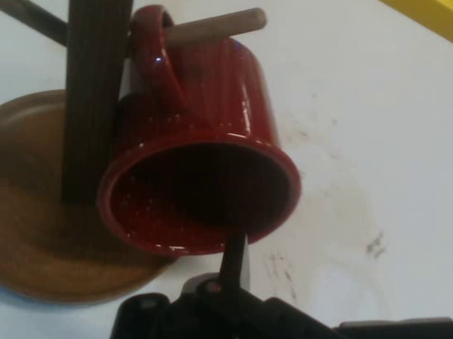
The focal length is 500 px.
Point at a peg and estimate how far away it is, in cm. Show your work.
Location: (217, 25)
Opposite edges: (164, 39), (266, 17)
Apparent span = sqrt((266 - 164)**2 + (39 - 17)**2) = 104 px
True span ~ 4.6 cm
Depth = focal length * true span / apparent span = 500 * 4.6 / 104 = 22.1 cm
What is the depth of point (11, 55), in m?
0.37
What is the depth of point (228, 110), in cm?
23.1
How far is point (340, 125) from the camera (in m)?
0.45
